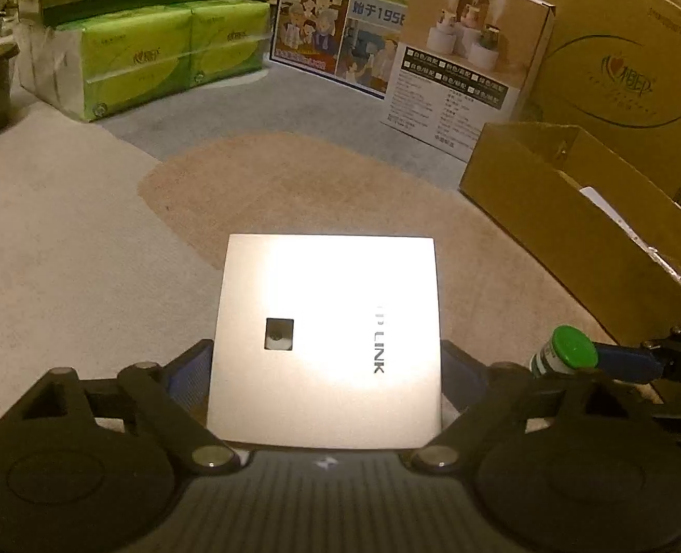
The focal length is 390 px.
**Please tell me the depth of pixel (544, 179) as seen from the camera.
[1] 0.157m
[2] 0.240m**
[2]

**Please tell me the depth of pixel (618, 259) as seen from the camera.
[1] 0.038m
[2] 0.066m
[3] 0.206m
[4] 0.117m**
[3]

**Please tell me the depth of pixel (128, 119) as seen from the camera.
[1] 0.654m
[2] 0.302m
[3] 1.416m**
[2]

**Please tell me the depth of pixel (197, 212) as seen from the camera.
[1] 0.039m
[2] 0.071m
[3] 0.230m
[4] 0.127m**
[3]

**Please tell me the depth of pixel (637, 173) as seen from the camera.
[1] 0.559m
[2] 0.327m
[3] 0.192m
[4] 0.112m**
[2]

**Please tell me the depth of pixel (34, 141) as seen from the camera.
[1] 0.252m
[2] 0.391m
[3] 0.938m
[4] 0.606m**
[1]

